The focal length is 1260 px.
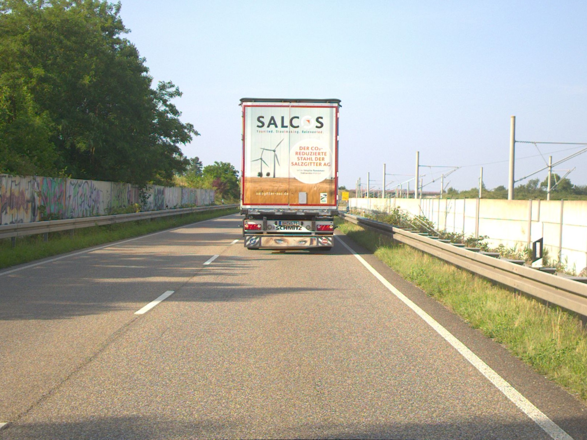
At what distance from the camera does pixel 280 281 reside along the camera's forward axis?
22.9 m

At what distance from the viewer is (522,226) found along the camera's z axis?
62.0m

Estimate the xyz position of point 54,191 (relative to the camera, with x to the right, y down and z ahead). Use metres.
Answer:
(-8.22, -0.96, 43.20)

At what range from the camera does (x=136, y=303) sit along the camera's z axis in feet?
58.1

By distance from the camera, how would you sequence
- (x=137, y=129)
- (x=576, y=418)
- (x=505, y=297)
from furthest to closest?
(x=137, y=129), (x=505, y=297), (x=576, y=418)

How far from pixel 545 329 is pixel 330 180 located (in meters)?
18.6

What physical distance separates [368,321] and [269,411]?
256 inches

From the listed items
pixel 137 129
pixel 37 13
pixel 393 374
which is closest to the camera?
pixel 393 374

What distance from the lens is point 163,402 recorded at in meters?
9.36

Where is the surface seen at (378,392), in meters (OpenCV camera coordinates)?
(0.67, 1.35, 9.89)

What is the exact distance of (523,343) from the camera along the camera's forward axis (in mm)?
12709

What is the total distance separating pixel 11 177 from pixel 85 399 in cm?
2914

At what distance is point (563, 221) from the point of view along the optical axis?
181 feet

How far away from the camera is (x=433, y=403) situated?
937 centimetres

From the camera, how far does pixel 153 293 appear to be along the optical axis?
19533mm

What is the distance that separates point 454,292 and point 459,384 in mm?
8424

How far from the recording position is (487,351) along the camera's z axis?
12.5 metres

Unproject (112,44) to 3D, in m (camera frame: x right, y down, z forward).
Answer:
(-9.22, -8.89, 64.09)

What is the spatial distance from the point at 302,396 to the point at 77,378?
81.2 inches

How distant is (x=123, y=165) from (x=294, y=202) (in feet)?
109

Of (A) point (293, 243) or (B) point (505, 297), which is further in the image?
(A) point (293, 243)

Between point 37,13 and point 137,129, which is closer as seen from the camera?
point 37,13
